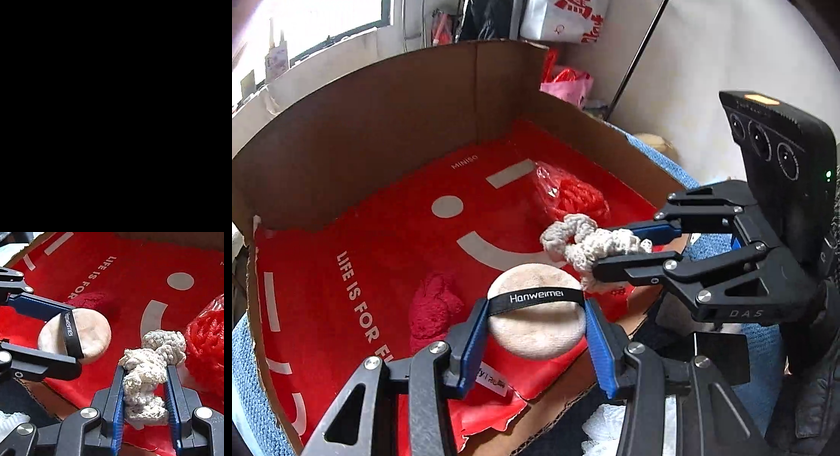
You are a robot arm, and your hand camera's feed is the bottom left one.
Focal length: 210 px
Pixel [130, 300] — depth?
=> roughly 0.229 metres
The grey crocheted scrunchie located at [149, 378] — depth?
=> roughly 0.095 metres
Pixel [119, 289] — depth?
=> roughly 0.247 metres
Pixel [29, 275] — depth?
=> roughly 0.278 metres
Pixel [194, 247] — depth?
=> roughly 0.253 metres
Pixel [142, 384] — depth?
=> roughly 0.096 metres
